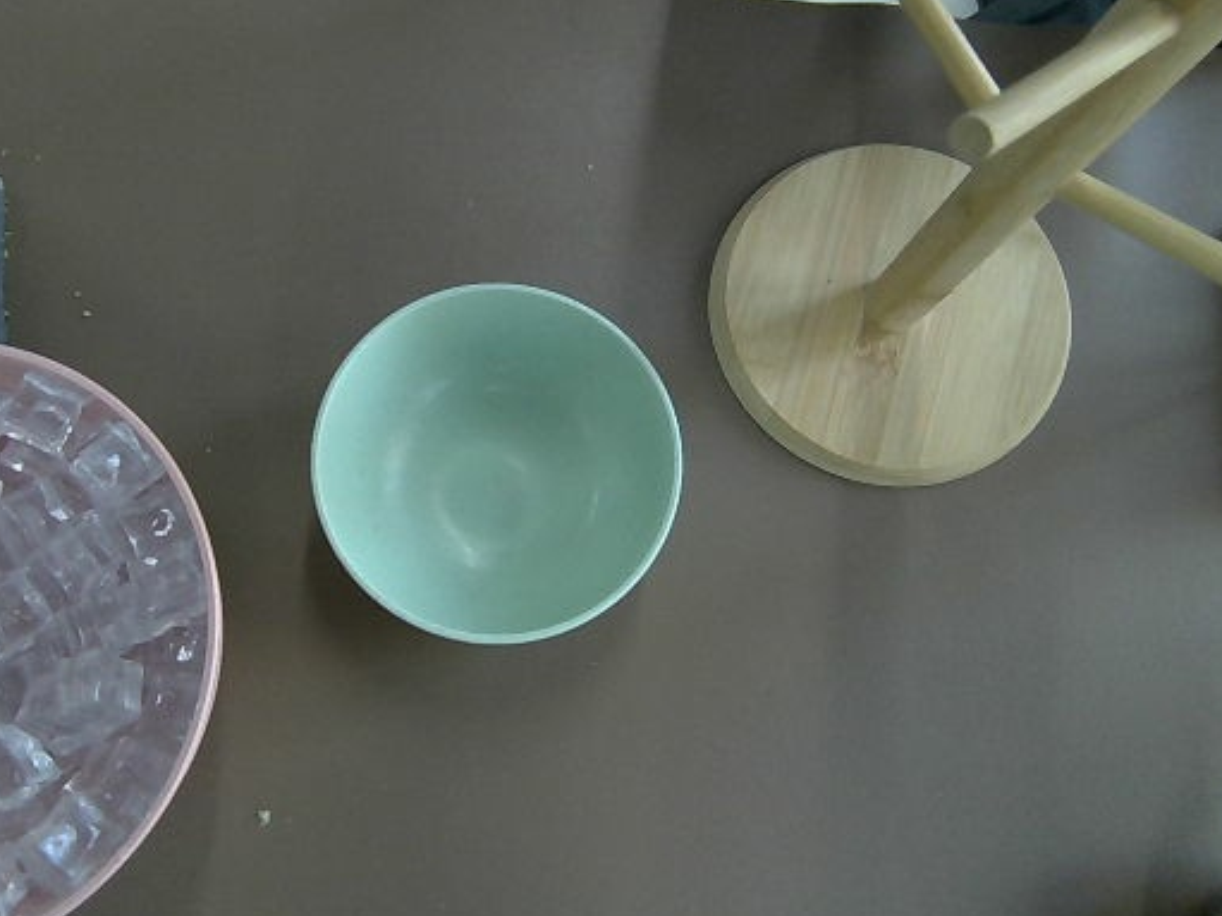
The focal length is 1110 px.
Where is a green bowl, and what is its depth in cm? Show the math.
Location: (496, 434)
Endpoints: (314, 463), (680, 463)
Size in the image = 680 - 314 = 366 px
True size ≈ 13.3 cm
Depth = focal length · true size / size in the image = 1110 · 13.3 / 366 = 40.3 cm
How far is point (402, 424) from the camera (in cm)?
43.7
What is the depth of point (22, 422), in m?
0.383
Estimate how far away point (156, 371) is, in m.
0.468
